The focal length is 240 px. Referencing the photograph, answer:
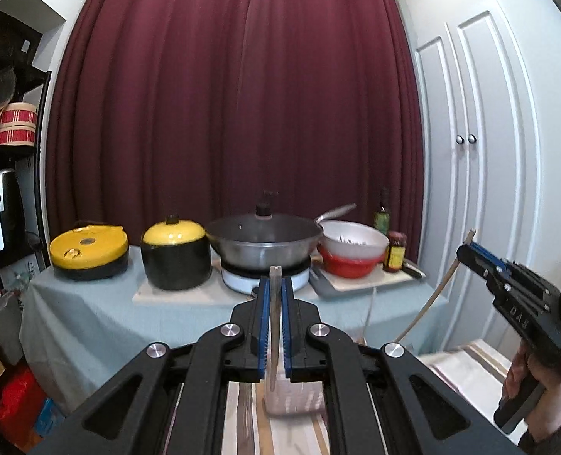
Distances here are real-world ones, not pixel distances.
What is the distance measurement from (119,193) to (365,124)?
1161mm

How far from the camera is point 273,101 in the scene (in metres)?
0.88

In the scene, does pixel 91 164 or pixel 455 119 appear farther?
pixel 91 164

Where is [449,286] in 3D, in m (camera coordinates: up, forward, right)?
(-0.259, 0.827, 0.741)

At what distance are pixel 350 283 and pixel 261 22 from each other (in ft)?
3.65

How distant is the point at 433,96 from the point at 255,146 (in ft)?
2.90

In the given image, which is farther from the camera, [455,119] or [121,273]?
[455,119]

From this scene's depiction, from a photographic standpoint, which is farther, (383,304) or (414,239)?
(414,239)

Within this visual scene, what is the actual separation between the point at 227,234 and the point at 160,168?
0.57m

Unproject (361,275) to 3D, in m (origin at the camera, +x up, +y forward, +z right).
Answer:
(-0.145, 0.682, 0.246)

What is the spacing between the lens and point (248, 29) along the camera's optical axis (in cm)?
75.5

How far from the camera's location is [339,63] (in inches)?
35.29

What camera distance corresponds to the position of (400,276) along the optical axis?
0.71 metres

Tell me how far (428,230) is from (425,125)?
0.51m

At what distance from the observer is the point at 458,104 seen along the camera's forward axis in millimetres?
689

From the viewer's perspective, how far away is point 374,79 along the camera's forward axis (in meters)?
0.89

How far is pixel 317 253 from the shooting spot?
874 millimetres

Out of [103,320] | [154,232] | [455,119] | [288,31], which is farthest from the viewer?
[288,31]

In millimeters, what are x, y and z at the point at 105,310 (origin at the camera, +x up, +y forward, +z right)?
(-215, 461, -450)

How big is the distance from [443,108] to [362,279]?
0.85 m

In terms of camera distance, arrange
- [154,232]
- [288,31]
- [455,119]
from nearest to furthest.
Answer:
1. [154,232]
2. [455,119]
3. [288,31]

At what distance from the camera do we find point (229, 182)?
0.95 m

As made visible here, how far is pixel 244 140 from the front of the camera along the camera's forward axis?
0.91 m
